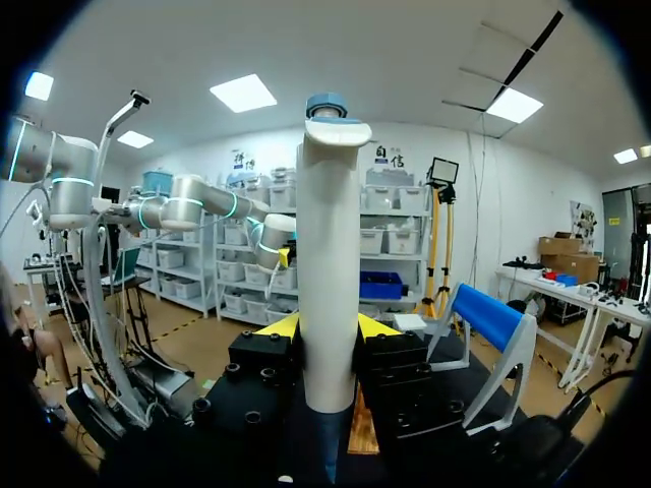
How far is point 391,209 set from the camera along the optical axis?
1952 mm

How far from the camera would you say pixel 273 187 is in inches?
84.51

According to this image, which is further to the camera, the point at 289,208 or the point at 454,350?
the point at 289,208

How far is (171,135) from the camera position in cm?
248.7

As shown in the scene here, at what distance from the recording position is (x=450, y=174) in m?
1.667

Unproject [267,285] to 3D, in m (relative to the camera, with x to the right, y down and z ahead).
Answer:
(-0.682, 0.518, 2.219)

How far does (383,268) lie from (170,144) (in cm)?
405.4

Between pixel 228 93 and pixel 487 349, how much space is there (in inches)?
152.24

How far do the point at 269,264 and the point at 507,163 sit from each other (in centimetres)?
338.2

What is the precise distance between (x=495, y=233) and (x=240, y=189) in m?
3.271

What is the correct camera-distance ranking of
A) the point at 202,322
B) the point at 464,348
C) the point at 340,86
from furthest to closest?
1. the point at 202,322
2. the point at 340,86
3. the point at 464,348

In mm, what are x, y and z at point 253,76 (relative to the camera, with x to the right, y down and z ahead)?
(-733, -1544, 1543)

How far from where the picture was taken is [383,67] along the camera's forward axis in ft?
4.740

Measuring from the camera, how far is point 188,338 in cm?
172.0

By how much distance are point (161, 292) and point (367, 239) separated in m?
3.170

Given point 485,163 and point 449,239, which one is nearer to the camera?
point 449,239

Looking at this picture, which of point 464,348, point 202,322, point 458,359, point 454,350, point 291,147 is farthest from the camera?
point 291,147

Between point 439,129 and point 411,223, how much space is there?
164.4cm

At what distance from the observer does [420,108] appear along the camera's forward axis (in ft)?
6.653

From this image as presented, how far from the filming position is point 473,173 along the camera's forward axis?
2292 mm

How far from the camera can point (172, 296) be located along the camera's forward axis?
247.6cm

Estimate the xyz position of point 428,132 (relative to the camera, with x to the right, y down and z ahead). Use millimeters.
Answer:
(1306, -1385, 2387)

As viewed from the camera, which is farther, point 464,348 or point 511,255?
point 511,255
